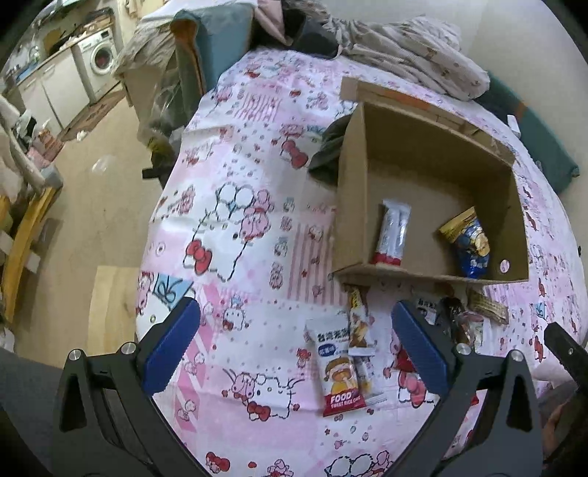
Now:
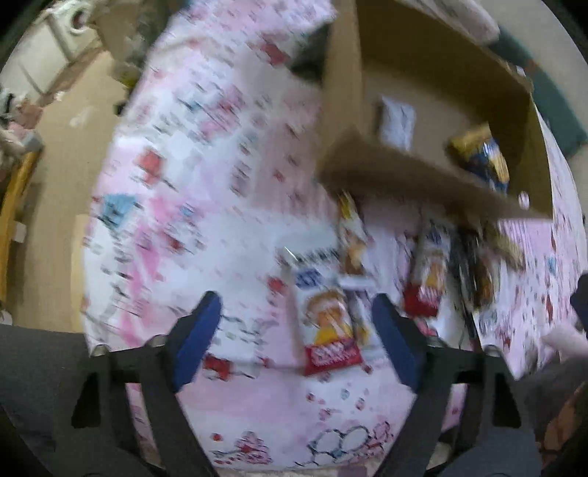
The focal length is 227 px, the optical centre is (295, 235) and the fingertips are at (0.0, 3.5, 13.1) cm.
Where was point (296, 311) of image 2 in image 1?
[318, 372]
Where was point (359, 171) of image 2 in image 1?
[364, 273]
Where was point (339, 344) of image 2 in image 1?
[349, 393]
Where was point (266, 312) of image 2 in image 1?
[296, 373]
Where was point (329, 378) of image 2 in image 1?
[341, 418]
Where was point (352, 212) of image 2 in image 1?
[358, 302]
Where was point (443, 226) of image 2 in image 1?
[430, 302]
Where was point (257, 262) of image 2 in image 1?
[290, 339]
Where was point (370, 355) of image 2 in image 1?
[372, 400]
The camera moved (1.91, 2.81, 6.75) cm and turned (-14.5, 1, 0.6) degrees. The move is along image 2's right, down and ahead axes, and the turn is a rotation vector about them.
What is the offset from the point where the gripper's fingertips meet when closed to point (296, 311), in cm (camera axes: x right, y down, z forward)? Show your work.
Match in image 1: (318, 372)
Lens distortion: too large to triangulate
Estimated depth ≈ 16.0 cm
Right of the camera ≈ 0.1 cm
Down from the camera ≈ 5.6 cm
From the fingertips = (right, down, depth) - fingertips = (0.1, 5.6, 16.0) - (0.0, 3.5, 13.1) = (0.1, 2.1, 2.9) cm
Between the fingers? no
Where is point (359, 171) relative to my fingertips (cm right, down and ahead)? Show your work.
Match in image 1: (364, 273)
Lens distortion: too large to triangulate
Estimated depth ≈ 15.3 cm
Right of the camera ≈ 4.6 cm
Down from the camera ≈ -4.6 cm
From the fingertips = (right, down, depth) - fingertips = (4.6, -4.6, 15.3) - (0.0, 3.5, 13.1) = (4.6, -8.1, 2.2) cm
Between the fingers? no
